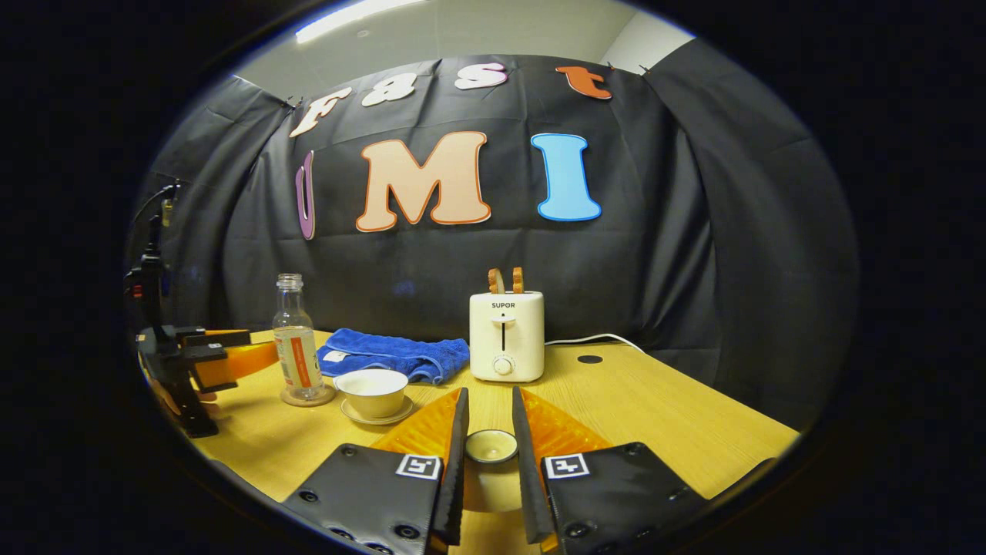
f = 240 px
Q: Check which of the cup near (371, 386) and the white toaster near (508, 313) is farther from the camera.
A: From the camera's viewpoint, the farther of the cup near (371, 386) and the white toaster near (508, 313) is the white toaster.
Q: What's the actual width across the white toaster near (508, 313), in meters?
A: The real-world width of the white toaster near (508, 313) is close to 0.125 m.
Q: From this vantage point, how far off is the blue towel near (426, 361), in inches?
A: Along the camera's viewing axis, the blue towel near (426, 361) is 16.2 in out.
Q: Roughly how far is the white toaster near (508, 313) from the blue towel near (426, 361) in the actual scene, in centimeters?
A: The straight-line distance between the white toaster near (508, 313) and the blue towel near (426, 361) is 18.2 cm.
